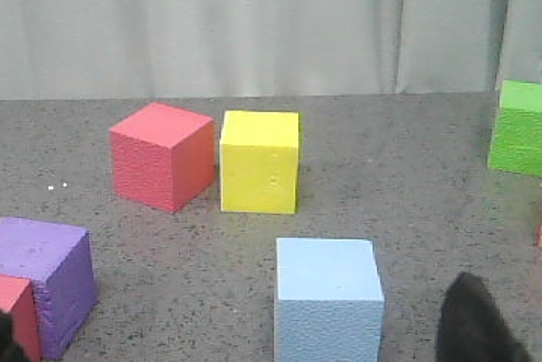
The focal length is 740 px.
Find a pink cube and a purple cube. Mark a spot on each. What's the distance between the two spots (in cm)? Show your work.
Pink cube: pixel (164, 146), depth ≈ 56.0 cm
Purple cube: pixel (49, 253), depth ≈ 44.2 cm
Gap across the image ≈ 9.1 cm
Depth gap = 56.0 - 44.2 = 11.8 cm
Distance = √(gap across the image² + depth gap²) = √(9.1² + 11.8²) = 14.9 cm
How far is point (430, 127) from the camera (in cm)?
72.8
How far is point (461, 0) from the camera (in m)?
0.746
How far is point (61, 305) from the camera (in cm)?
44.2
